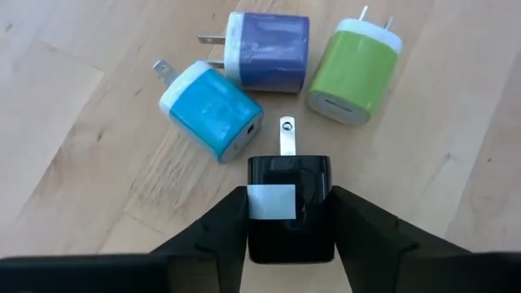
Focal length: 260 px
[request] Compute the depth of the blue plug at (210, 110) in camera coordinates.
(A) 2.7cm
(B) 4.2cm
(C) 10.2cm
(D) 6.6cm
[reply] (C)
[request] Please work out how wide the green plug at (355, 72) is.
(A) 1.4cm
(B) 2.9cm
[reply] (B)
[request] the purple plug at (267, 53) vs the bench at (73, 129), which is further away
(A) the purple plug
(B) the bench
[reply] (B)
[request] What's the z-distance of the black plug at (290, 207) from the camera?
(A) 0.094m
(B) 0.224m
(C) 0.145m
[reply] (A)
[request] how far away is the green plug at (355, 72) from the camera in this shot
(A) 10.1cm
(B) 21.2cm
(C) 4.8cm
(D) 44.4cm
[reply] (A)
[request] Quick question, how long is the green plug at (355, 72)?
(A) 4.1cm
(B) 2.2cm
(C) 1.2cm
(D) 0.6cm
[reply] (A)
